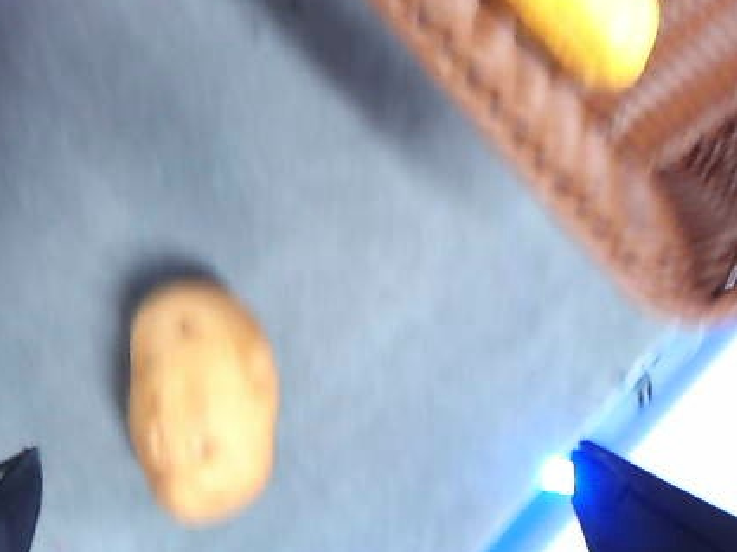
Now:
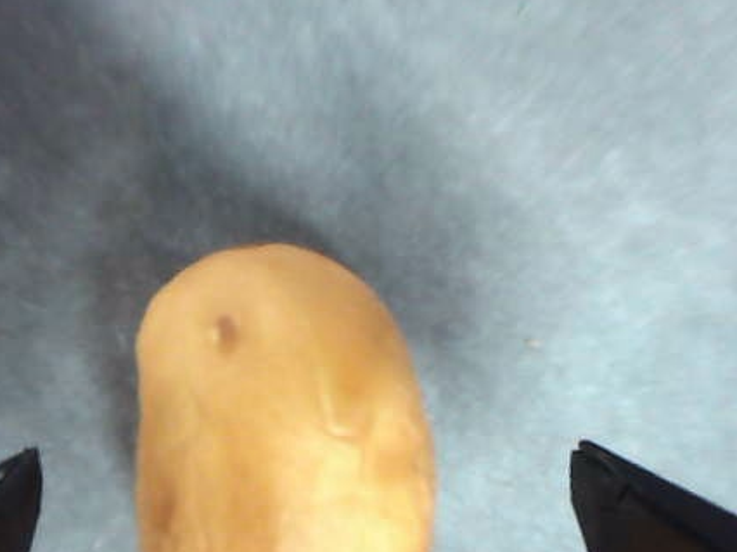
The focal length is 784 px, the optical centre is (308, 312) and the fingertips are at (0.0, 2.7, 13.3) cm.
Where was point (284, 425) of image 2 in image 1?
[212, 367]
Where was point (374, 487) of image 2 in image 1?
[251, 395]
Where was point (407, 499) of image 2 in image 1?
[265, 402]
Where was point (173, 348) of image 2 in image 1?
[158, 336]
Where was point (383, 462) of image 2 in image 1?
[255, 385]
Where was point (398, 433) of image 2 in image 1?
[262, 373]
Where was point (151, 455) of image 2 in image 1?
[145, 385]
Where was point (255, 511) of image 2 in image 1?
[198, 403]
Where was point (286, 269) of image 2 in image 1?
[213, 301]
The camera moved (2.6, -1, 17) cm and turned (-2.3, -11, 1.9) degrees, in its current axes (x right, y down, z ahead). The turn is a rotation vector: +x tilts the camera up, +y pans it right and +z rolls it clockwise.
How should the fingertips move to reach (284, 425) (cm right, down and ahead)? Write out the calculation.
In image 1: (212, 367)
Lens distortion: small
With the camera's turn undone = (212, 367) rotated by (2.3, 11, -1.9) degrees = (364, 336)
Parallax in y = 336 − 425 = -89 px
Pixels from centre = 336 − 312 = 24 px
Depth = (focal length × move down − pixels from centre × move ahead) ÷ parallax = (784 × (-1) − 24 × 17) ÷ (-89) = (-784 − 408) ÷ (-89) = -1192 ÷ (-89) = 13.4 cm
Right of the camera = (x − centre x) × depth ÷ focal length = (284 − 308) × 13.4 ÷ 784 = -0.4 cm
Down from the camera = (y − centre y) × depth ÷ focal length = (425 − 312) × 13.4 ÷ 784 = 1.9 cm
Offset = (right, down, depth) − fingertips = (-0.4, 1.9, 13.4) − (0.0, 2.7, 13.3) = (-0.4, -0.8, 0.1) cm
Between the fingers? yes
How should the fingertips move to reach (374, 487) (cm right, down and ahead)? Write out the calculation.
In image 1: (251, 395)
Lens distortion: small
With the camera's turn undone = (251, 395) rotated by (2.3, 11, -1.9) degrees = (404, 363)
Parallax in y = 363 − 487 = -124 px
Pixels from centre = 363 − 312 = 51 px
Depth = (focal length × move down − pixels from centre × move ahead) ÷ parallax = (784 × (-1) − 51 × 17) ÷ (-124) = (-784 − 867) ÷ (-124) = -1651 ÷ (-124) = 13.3 cm
Right of the camera = (x − centre x) × depth ÷ focal length = (374 − 308) × 13.3 ÷ 784 = 1.1 cm
Down from the camera = (y − centre y) × depth ÷ focal length = (487 − 312) × 13.3 ÷ 784 = 3.0 cm
Offset = (right, down, depth) − fingertips = (1.1, 3.0, 13.3) − (0.0, 2.7, 13.3) = (1.1, 0.3, 0.0) cm
Between the fingers? yes
